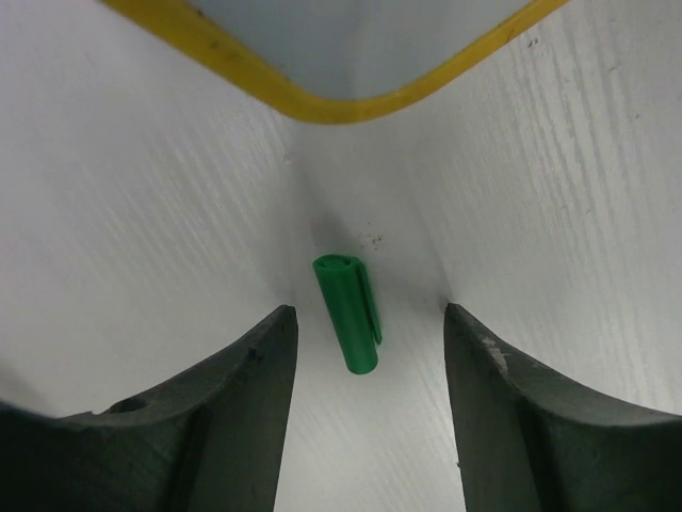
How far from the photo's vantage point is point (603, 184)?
0.122 meters

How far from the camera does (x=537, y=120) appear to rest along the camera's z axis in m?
0.117

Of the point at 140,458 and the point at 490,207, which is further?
the point at 490,207

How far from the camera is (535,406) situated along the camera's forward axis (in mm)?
69

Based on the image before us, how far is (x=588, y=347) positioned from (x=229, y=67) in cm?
13.9

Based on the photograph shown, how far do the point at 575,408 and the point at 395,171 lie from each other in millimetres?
79

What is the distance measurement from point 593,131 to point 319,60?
82 mm

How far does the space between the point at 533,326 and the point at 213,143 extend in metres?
0.113

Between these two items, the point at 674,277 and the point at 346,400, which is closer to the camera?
the point at 674,277

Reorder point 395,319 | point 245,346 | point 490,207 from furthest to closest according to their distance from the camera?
1. point 395,319
2. point 490,207
3. point 245,346

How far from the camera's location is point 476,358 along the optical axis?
9.7 cm

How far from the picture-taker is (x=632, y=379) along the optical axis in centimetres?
15.0

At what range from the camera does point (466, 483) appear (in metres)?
0.115

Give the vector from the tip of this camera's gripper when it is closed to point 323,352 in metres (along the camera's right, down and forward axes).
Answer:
(-0.015, 0.015, 0.012)

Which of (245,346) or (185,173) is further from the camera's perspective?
(185,173)

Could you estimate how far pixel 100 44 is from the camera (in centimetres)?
12.3

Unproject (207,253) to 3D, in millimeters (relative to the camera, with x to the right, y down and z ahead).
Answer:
(-42, -1, 149)

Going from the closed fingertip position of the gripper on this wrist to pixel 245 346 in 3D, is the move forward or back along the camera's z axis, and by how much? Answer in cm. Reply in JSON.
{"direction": "back", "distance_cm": 4.0}

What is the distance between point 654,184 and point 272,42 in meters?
0.111

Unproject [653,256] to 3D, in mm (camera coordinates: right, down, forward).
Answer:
(93, 0, 129)

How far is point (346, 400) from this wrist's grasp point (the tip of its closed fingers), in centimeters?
4.1

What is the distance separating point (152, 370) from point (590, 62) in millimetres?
173

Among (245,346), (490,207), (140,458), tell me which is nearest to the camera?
(140,458)

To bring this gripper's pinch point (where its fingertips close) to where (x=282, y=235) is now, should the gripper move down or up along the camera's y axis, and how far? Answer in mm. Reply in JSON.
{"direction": "up", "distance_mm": 25}

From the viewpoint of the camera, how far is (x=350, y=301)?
0.452 ft

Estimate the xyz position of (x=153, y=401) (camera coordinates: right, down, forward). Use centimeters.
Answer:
(-3.1, 2.4, 7.9)

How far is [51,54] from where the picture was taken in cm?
12.7
